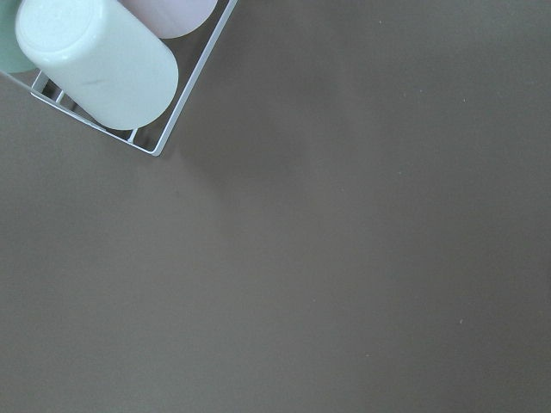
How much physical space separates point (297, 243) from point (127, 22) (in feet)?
0.73

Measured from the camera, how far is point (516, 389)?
0.36 meters

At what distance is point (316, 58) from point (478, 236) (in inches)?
8.78

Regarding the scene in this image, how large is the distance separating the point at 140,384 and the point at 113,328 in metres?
0.06

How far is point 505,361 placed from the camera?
1.185ft

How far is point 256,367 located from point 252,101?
24.6 centimetres

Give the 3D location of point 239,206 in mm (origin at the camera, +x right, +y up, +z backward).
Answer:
(-34, 2, -373)

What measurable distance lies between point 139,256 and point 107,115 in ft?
0.47

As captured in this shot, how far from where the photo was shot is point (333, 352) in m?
0.36

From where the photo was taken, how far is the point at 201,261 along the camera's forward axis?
14.61 inches

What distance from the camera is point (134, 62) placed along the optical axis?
0.840 ft

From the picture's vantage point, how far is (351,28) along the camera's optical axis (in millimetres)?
379

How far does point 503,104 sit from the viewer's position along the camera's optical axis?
0.37 metres

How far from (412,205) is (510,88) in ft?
0.47

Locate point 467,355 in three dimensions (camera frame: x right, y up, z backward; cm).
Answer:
(17.3, -13.3, -36.2)

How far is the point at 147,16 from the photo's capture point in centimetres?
28.4

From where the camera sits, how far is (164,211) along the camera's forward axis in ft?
1.23

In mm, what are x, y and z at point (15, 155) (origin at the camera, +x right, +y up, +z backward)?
(-247, 51, -379)
